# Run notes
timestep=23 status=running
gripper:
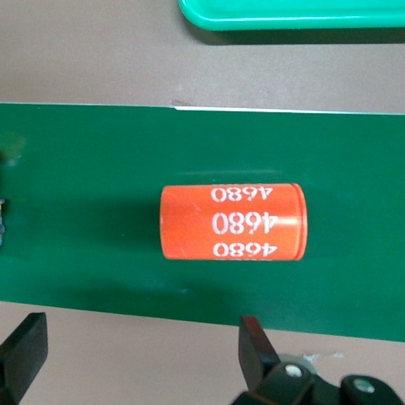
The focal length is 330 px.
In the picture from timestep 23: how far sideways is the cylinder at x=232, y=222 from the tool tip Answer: 1.8 in right
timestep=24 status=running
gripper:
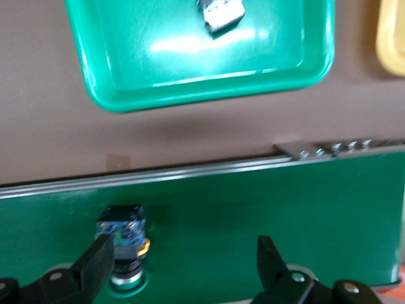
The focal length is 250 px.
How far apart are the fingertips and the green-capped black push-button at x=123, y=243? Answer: 3.0 in
